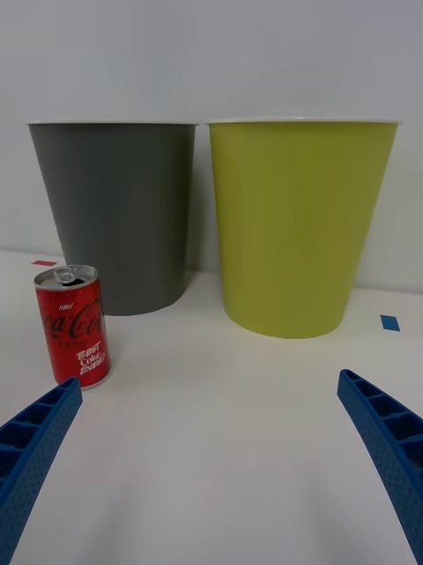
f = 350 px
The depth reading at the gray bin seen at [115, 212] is 38.1 centimeters.
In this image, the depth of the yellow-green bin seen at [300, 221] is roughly 33.2 centimeters.
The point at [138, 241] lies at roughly 40.4 centimeters from the camera.
